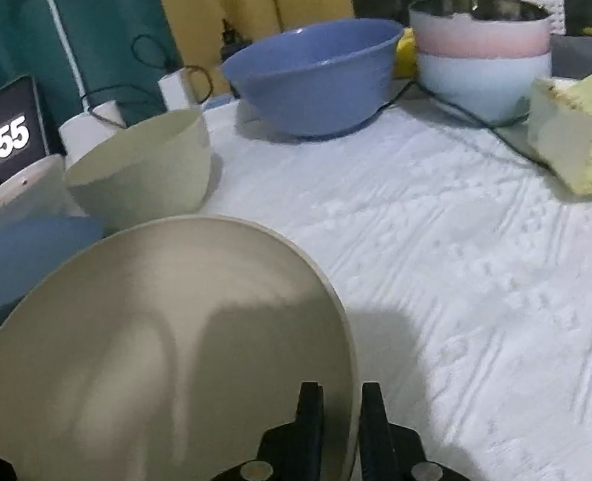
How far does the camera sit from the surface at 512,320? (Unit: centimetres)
I'd estimate 14.8 centimetres.
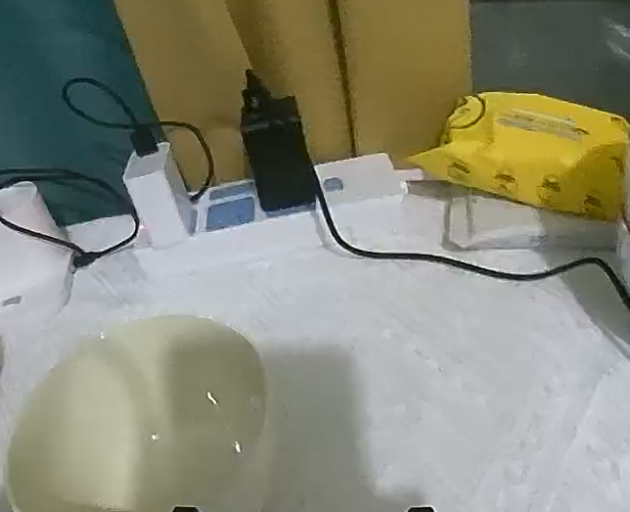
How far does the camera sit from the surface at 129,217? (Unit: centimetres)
I'd estimate 47.1 centimetres.
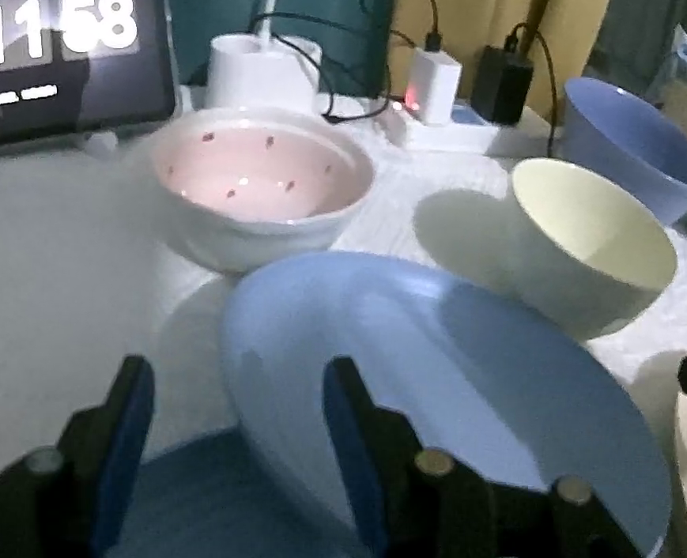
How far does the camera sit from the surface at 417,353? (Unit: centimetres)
I'd estimate 22.7 centimetres.
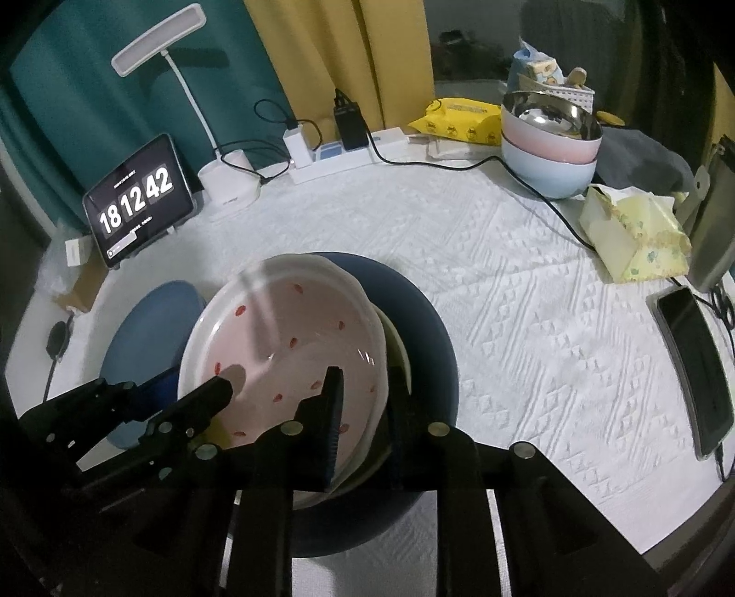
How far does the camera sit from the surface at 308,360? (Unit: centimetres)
I'd estimate 16.0 centimetres.
